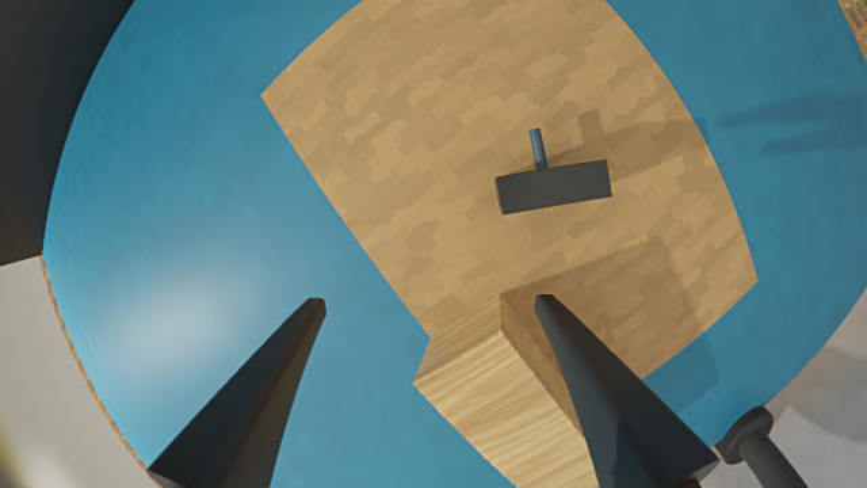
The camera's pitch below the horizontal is 76°.
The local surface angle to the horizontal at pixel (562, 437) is 0°.
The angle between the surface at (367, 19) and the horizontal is 0°.
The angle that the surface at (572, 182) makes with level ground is 0°.
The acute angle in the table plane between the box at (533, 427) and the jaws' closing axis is 52°.
